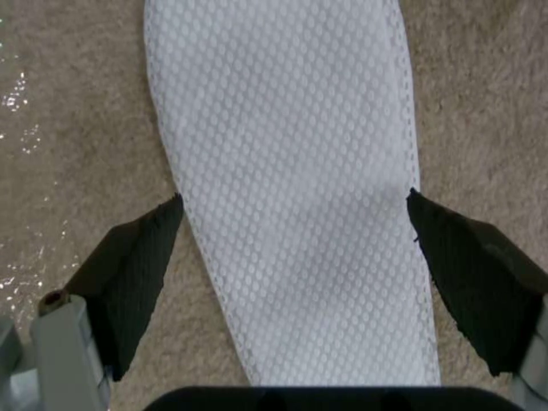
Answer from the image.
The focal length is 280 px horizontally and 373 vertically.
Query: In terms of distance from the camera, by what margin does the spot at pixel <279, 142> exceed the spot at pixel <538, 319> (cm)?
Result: Roughly 6.0 cm farther from the camera.
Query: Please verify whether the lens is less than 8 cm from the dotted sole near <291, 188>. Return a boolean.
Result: false
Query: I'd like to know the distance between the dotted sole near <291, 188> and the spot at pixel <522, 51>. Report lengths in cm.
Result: Somewhere around 12.9 cm.
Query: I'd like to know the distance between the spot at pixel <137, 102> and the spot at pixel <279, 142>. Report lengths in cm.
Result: 6.7 cm or so.
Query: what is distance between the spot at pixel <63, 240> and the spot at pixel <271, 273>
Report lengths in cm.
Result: Around 10.0 cm, point to point.
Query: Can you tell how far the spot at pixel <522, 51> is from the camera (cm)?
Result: 14.0 cm, roughly.
